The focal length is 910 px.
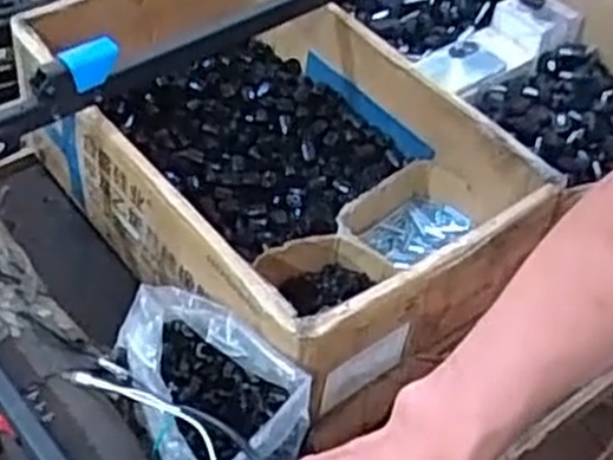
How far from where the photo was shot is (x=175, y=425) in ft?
2.244

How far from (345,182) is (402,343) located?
257mm

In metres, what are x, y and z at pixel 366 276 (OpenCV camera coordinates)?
(0.060, 0.048, 0.959)

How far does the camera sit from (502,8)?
47.51 inches

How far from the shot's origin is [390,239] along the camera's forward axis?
1.017 meters

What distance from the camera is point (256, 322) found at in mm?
770

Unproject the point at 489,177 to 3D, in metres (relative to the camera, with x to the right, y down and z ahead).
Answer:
(0.188, -0.054, 0.967)

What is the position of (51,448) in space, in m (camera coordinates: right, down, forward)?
(-0.175, 0.149, 0.608)

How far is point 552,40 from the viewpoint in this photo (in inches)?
46.84

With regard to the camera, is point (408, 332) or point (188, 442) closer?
point (188, 442)

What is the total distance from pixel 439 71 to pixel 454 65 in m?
0.020

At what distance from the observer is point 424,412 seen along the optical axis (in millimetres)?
518

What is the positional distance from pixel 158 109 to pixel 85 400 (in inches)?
20.45

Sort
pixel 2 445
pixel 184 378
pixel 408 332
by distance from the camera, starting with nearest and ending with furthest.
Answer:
1. pixel 2 445
2. pixel 184 378
3. pixel 408 332

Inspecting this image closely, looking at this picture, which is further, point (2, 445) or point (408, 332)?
point (408, 332)

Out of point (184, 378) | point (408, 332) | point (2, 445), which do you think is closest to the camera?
point (2, 445)

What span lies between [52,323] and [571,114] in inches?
27.12

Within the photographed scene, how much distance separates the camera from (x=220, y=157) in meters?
1.071

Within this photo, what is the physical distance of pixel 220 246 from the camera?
2.599ft

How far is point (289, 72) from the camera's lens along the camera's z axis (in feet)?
3.777

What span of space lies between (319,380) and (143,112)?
473 millimetres

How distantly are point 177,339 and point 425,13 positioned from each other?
2.179 feet
